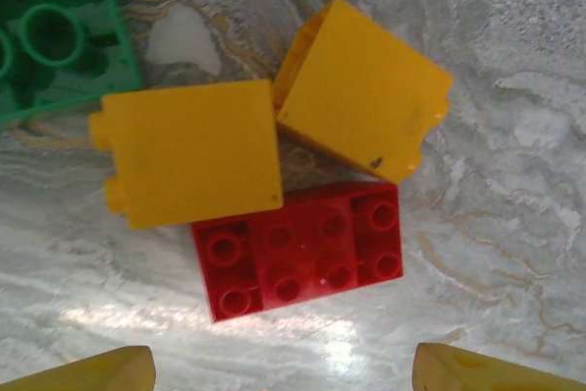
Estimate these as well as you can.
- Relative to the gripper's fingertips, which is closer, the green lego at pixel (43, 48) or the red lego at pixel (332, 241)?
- the red lego
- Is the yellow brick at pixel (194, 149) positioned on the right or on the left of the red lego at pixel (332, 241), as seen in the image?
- left
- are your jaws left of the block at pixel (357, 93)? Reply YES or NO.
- YES
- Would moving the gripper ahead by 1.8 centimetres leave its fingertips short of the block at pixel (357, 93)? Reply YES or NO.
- YES
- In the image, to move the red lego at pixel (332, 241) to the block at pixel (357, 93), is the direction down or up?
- up
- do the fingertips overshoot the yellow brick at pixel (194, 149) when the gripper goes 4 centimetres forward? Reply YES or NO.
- YES
